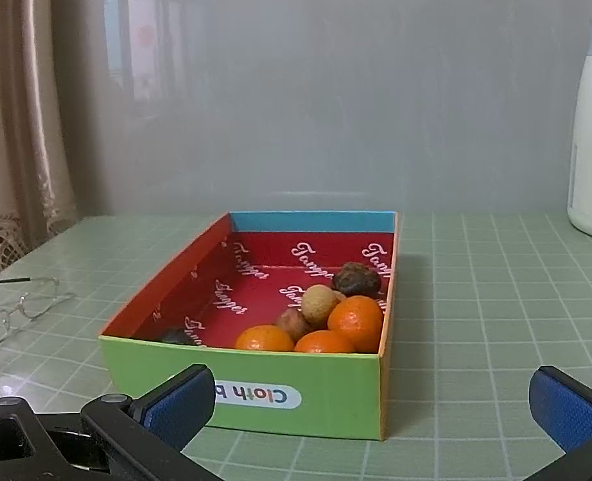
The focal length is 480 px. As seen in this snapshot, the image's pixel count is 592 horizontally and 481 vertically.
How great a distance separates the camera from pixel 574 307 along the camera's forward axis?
35.5 centimetres

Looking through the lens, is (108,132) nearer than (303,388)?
No

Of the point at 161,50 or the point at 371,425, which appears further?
the point at 161,50

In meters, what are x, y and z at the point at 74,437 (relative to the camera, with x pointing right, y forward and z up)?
(-0.048, 0.088, -0.040)

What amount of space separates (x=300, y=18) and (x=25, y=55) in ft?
1.536

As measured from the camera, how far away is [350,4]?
23.23 inches

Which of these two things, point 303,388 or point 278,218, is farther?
point 278,218

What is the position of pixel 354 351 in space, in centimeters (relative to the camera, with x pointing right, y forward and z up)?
(3.6, 29.2, -6.9)

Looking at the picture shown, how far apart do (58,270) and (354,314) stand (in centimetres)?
40.3

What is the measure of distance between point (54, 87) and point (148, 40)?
0.600 feet

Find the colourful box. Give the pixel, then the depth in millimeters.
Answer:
(311, 399), 245 millimeters

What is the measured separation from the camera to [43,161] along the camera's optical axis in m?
0.723

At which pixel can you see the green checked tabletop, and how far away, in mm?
[503, 325], 348 mm

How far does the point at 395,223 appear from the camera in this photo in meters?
0.416

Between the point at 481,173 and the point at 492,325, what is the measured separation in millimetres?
323

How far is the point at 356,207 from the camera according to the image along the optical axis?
680 millimetres

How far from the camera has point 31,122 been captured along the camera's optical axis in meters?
0.709

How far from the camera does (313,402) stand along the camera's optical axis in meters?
0.246

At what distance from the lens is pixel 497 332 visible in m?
0.339
